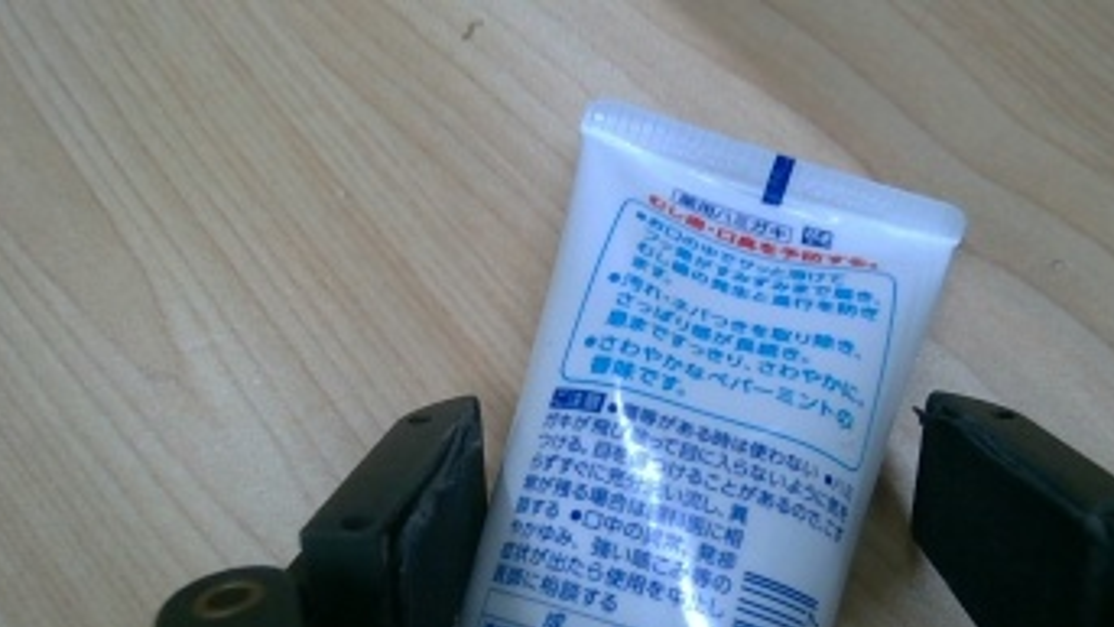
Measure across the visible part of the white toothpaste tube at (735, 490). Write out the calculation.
Real span ≈ 4.5 cm
Endpoints: (512, 436), (859, 521)
Span in the image = √((859 − 512)² + (521 − 436)²) = 357 px
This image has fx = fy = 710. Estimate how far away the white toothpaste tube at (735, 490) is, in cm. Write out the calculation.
Depth = focal length × real span ÷ span in the image = 710 × 4.5 ÷ 357 = 8.9 cm
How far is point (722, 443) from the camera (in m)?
0.09
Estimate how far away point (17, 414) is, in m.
0.11
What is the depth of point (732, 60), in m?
0.12
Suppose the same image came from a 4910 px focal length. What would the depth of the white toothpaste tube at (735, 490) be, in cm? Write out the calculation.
Depth = focal length × real span ÷ span in the image = 4910 × 4.5 ÷ 357 = 61.9 cm
